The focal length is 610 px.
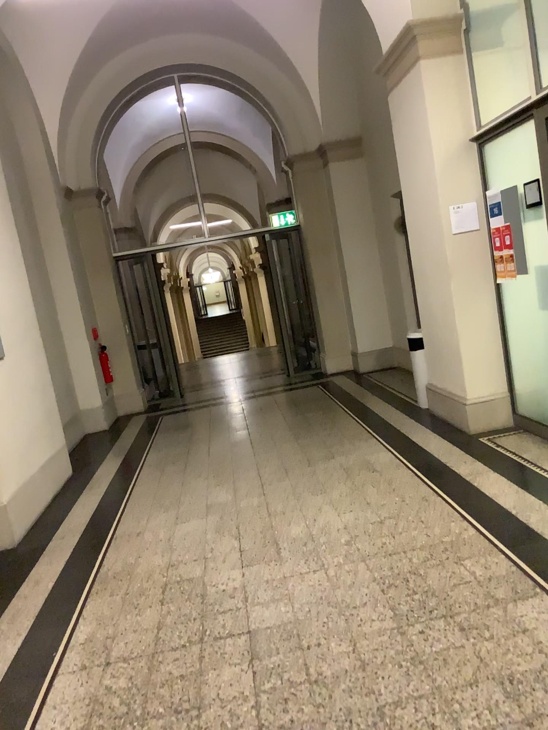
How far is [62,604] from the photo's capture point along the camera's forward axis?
3.07 metres

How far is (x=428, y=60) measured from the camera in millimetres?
4395

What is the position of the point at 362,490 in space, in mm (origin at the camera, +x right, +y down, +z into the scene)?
(577, 858, 3900)

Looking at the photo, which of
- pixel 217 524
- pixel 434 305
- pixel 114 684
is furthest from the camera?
pixel 434 305

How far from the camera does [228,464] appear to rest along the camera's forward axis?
4953 millimetres

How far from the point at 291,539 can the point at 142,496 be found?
1571 millimetres

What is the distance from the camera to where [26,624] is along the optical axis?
292 centimetres

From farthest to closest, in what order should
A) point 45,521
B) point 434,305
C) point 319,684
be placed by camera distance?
point 434,305, point 45,521, point 319,684

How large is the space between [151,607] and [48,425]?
253 cm

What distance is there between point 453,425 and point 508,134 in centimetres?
224

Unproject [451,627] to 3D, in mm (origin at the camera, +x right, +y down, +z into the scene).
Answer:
(681, 1033, 2320)

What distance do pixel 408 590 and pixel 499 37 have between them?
12.5ft

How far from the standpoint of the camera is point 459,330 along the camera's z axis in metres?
4.68

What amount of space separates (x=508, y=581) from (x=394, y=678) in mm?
759

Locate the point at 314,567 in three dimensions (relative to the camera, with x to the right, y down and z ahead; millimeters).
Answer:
(203, 1035, 2984)

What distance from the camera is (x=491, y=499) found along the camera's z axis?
3.41m

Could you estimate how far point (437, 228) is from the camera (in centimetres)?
461

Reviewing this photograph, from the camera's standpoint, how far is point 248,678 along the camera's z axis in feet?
7.32

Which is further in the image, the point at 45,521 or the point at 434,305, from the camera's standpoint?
the point at 434,305

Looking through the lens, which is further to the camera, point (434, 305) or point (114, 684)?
point (434, 305)

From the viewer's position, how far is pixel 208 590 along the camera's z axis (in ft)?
9.69

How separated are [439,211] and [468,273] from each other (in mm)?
519
